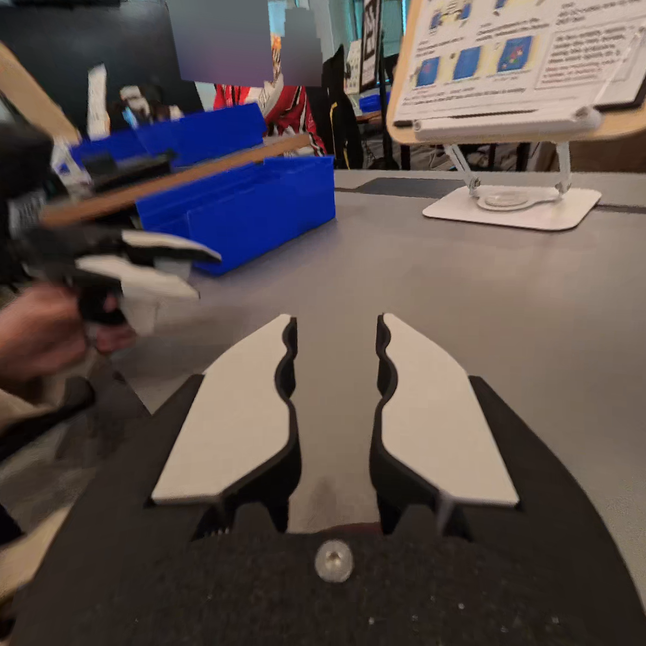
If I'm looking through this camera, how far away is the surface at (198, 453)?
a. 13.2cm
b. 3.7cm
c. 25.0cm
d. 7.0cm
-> d. 7.0cm
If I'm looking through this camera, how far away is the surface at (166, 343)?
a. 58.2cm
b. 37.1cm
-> b. 37.1cm
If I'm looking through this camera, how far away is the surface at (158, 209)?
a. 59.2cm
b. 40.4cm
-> a. 59.2cm
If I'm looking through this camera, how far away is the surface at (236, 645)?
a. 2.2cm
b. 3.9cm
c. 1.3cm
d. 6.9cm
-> b. 3.9cm
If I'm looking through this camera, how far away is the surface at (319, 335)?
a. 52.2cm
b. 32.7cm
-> b. 32.7cm
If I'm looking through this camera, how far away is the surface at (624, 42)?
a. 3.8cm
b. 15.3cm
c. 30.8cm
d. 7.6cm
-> c. 30.8cm
